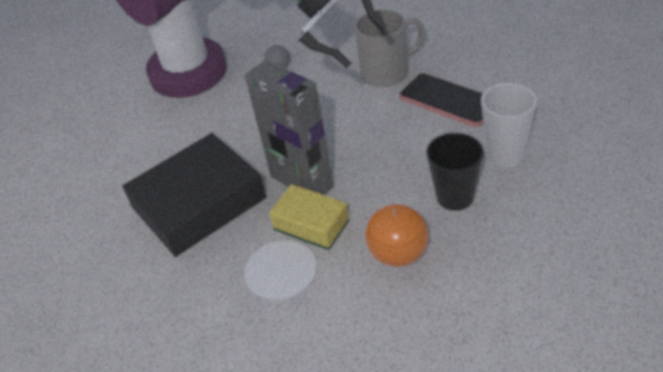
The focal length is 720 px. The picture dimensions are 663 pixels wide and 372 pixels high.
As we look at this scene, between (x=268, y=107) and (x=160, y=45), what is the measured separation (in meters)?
0.326

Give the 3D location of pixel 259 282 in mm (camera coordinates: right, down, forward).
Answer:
(-88, 117, 884)

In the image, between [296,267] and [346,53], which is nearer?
[296,267]

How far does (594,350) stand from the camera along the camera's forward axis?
77.2cm

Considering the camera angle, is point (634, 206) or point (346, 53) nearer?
point (634, 206)

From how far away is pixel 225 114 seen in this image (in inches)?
44.21

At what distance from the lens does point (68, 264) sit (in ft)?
3.108

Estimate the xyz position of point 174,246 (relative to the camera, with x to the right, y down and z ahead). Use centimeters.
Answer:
(-19.9, 7.6, 91.9)

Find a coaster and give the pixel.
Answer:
(280, 271)

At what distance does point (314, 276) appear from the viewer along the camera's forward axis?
883 millimetres

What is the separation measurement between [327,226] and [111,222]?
1.022 feet

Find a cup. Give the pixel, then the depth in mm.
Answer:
(503, 128), 912 mm

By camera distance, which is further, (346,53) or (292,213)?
(346,53)

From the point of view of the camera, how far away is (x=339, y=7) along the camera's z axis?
4.253 ft

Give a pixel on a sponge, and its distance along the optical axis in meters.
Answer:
(309, 217), 0.904 meters

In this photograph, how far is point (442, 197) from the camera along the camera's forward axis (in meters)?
0.916

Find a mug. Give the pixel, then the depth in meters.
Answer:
(385,52), 1.073 meters

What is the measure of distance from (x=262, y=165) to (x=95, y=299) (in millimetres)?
287

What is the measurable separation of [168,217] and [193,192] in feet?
0.159

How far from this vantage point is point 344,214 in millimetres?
916

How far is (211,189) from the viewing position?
94.3cm
